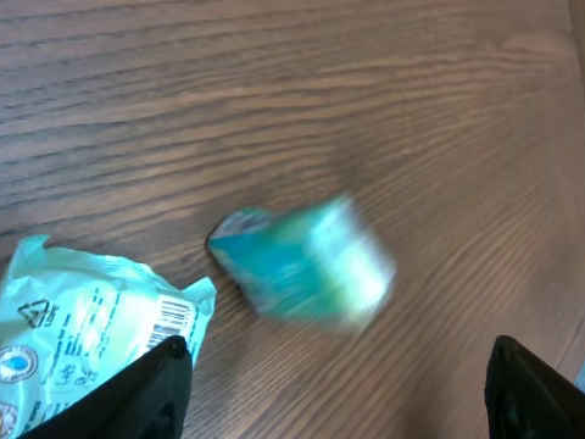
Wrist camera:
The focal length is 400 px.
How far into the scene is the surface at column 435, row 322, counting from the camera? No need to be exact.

0.31 metres.

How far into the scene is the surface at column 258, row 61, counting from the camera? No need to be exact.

0.22 metres.

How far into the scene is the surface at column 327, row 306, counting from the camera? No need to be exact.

0.17 metres.

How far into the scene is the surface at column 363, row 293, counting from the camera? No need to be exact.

0.16 metres.

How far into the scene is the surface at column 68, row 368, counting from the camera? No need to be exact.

0.14 metres.

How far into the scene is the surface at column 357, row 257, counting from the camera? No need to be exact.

0.17 metres.

